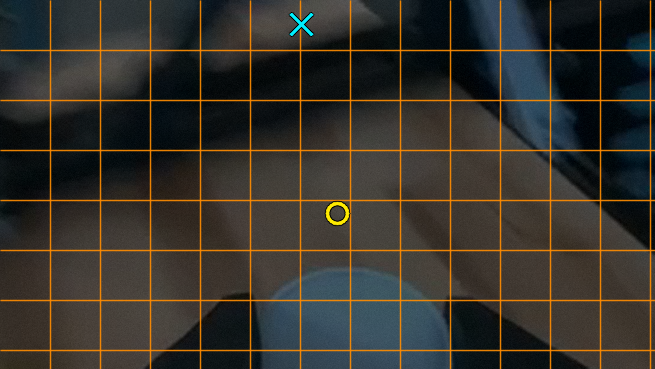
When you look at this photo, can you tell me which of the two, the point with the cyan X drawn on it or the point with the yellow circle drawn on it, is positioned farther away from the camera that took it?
the point with the cyan X drawn on it
